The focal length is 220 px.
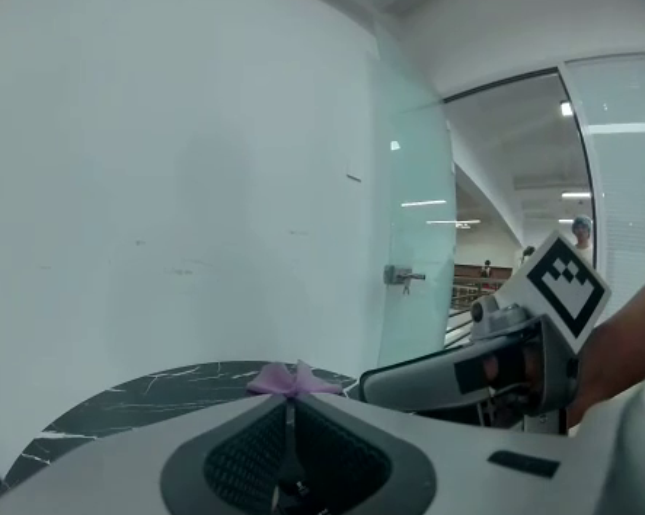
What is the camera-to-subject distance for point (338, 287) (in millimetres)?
882

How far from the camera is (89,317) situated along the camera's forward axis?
0.37m

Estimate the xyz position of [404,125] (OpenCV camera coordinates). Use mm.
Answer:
(466, -742, 1155)

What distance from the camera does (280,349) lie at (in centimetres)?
72.2

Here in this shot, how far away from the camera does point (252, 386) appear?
461 millimetres

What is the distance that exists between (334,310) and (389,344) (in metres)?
0.30

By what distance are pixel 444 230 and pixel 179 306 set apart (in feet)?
4.92

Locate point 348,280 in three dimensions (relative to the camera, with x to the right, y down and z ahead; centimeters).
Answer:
(11.0, 9.2, 91.3)

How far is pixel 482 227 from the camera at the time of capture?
12.766 feet

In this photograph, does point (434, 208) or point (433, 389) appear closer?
point (433, 389)

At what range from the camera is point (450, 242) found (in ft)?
4.70

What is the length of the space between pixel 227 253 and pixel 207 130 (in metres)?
0.39

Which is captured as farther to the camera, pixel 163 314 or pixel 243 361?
pixel 243 361

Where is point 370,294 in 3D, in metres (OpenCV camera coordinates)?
(0.223, 0.167, 1.001)

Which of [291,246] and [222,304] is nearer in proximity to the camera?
[222,304]

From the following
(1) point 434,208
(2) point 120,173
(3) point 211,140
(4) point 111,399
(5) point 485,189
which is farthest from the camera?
(5) point 485,189

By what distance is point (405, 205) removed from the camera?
1.12 meters

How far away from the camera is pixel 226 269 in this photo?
2.031 feet

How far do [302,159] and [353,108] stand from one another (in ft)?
1.39

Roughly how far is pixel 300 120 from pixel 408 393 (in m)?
0.90

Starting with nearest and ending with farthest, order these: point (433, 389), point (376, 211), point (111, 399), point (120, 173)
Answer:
point (433, 389) < point (111, 399) < point (120, 173) < point (376, 211)

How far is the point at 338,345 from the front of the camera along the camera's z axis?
0.89 metres

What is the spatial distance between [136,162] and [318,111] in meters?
0.68
